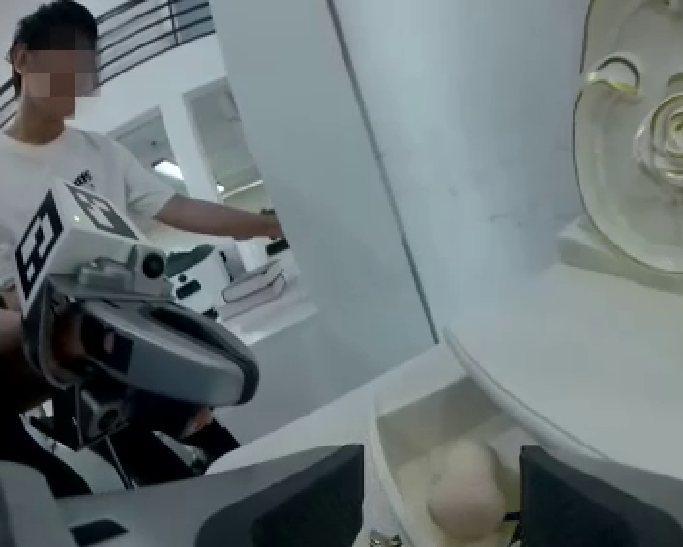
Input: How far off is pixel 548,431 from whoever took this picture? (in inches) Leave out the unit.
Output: 3.4
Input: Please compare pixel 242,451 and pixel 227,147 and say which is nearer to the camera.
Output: pixel 242,451
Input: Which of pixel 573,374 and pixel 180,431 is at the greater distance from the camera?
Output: pixel 180,431
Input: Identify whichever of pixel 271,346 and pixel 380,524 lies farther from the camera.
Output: pixel 271,346
